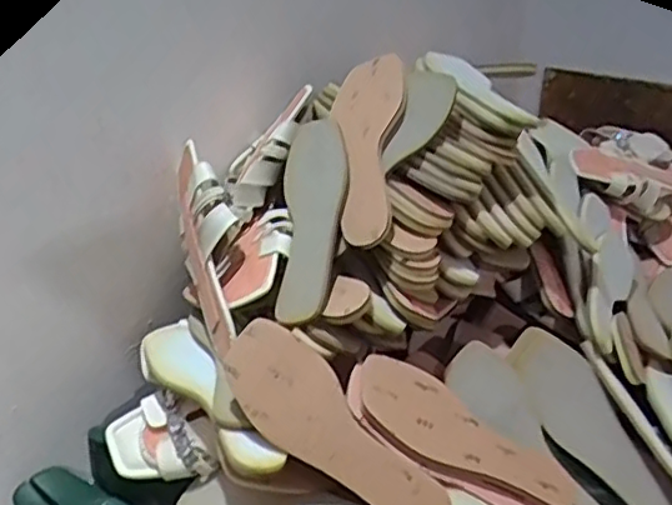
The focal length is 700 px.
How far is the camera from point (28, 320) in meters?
0.699

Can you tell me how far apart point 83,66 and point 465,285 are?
43.0cm

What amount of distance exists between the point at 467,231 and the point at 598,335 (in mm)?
203

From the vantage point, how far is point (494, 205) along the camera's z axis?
0.741 m

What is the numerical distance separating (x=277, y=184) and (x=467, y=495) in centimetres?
37.0

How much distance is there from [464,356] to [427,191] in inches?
6.88

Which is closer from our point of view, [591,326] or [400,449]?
[400,449]

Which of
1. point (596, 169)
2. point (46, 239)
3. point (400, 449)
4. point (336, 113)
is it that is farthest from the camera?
point (596, 169)

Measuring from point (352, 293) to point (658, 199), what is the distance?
511 mm

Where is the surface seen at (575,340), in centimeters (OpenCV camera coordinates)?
(27.3, 10.1, 80.6)

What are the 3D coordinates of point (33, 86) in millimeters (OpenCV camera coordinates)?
(-264, -144, 614)

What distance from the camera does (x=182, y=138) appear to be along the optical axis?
757mm

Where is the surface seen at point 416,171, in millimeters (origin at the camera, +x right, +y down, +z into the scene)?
(82, -82, 717)

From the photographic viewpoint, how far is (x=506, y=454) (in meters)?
0.656

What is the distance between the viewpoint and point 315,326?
66.6 centimetres

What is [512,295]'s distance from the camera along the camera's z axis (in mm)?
835

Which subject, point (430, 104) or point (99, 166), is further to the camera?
point (430, 104)

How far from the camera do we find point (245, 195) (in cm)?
78.1

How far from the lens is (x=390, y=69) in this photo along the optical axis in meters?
0.745

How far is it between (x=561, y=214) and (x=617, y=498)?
296 millimetres

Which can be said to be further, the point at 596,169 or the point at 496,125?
the point at 596,169

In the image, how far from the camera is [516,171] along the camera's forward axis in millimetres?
755

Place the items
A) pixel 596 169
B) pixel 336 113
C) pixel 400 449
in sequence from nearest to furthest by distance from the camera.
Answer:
pixel 400 449, pixel 336 113, pixel 596 169
